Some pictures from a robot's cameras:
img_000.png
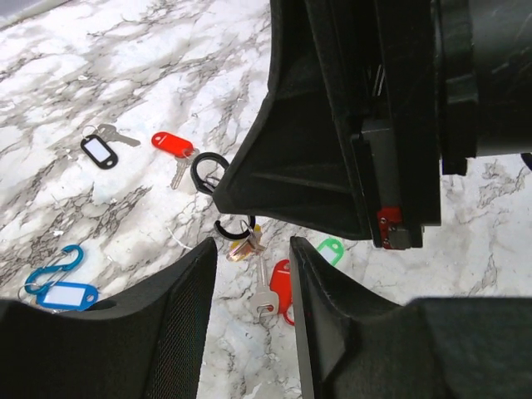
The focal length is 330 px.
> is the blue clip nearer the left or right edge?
Left
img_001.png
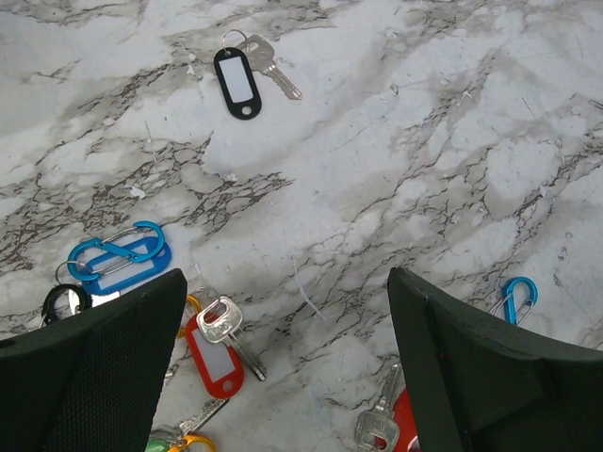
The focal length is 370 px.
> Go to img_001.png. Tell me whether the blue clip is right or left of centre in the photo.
Right
